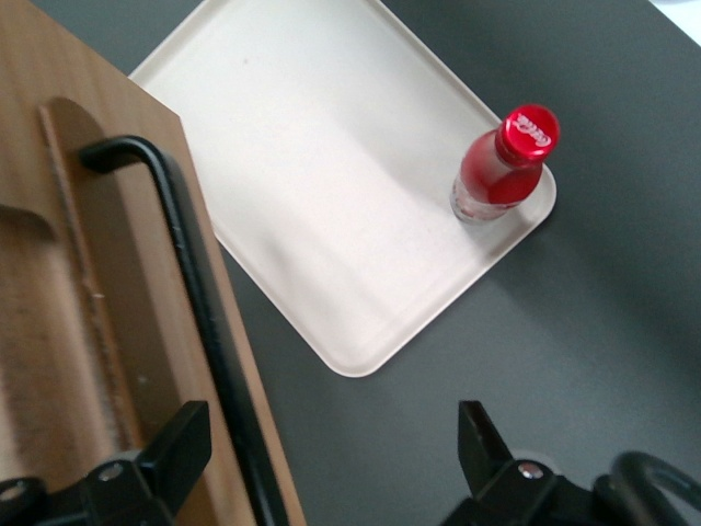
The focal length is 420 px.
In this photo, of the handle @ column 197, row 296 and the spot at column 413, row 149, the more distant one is the spot at column 413, row 149.
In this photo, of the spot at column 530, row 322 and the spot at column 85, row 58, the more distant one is the spot at column 530, row 322.
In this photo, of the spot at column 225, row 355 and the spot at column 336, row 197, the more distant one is the spot at column 336, row 197.
